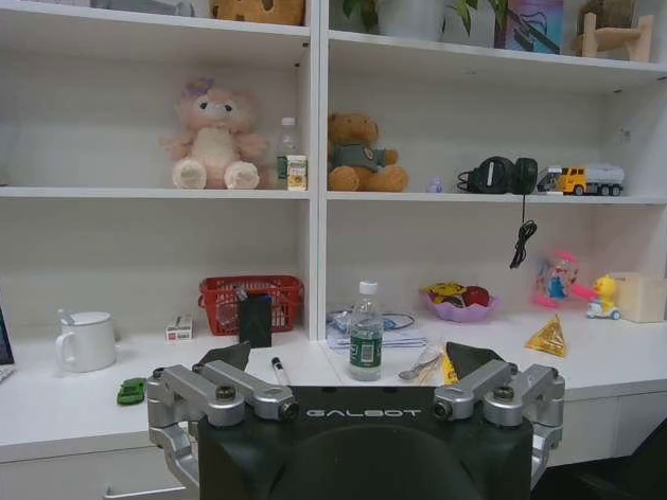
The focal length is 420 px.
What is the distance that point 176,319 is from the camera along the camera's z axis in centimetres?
103.5

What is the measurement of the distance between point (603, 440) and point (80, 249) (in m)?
1.235

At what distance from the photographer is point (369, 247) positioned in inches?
47.89

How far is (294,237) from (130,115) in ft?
1.696

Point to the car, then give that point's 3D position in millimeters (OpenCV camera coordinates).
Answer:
[130, 391], at (-331, 232, 669)

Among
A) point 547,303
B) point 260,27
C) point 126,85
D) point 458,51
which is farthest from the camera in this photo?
point 547,303

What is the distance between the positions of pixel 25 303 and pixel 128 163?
439mm

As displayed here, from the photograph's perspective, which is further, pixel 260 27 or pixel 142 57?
pixel 142 57

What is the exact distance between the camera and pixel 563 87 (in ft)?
4.040

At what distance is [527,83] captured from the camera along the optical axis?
1.196m

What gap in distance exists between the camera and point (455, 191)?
1.256 meters

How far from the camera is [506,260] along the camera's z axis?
4.330 feet

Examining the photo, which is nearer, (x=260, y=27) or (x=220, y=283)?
(x=260, y=27)

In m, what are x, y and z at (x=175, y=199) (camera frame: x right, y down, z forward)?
(-0.413, -0.131, 1.082)

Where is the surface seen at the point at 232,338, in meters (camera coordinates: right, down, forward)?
(-0.235, 0.207, 0.964)

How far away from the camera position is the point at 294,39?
0.900 meters

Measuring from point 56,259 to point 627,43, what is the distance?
1.628 meters

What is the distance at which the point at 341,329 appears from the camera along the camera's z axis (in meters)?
0.961
